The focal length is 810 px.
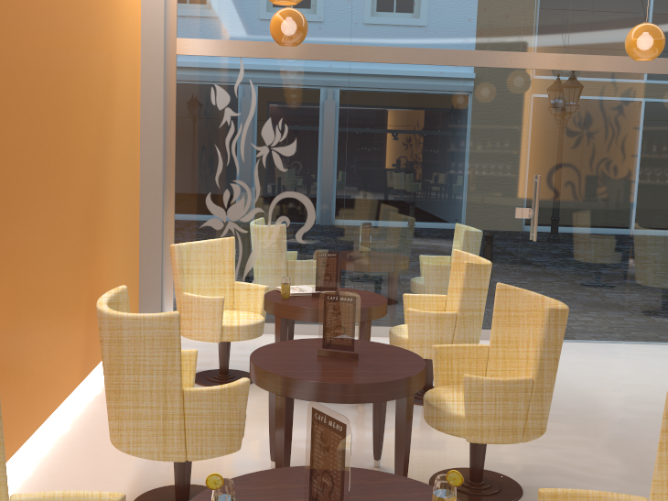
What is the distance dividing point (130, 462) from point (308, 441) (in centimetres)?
240

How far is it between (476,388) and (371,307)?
1.70m

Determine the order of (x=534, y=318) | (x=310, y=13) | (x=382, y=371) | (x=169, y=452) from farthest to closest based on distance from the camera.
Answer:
(x=310, y=13) → (x=534, y=318) → (x=382, y=371) → (x=169, y=452)

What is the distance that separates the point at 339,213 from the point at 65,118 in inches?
122

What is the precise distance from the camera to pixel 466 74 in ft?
24.0

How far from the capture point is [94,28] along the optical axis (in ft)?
18.0

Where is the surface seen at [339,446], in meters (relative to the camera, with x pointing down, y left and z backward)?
(0.51, -0.02, -2.12)

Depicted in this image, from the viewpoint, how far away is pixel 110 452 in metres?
4.46

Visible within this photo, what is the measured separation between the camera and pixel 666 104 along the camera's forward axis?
293 inches

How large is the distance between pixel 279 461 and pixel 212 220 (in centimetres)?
395

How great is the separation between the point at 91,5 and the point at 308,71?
7.67ft

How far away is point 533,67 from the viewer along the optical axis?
7.33 meters

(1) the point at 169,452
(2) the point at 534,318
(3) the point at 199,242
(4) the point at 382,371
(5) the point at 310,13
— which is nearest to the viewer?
(1) the point at 169,452

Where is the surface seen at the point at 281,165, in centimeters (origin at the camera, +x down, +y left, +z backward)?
(-77, 48, -734)

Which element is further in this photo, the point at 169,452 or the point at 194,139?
the point at 194,139

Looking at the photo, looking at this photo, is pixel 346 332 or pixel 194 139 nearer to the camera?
pixel 346 332

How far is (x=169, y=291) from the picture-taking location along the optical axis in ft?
24.4

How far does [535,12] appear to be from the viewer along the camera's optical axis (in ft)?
23.9

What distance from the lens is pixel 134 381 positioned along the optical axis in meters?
3.42

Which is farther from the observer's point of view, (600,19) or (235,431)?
(600,19)

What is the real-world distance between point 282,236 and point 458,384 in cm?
332

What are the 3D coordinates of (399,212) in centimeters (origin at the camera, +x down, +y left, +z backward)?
(-34, -60, -745)

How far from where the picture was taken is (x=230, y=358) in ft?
21.6
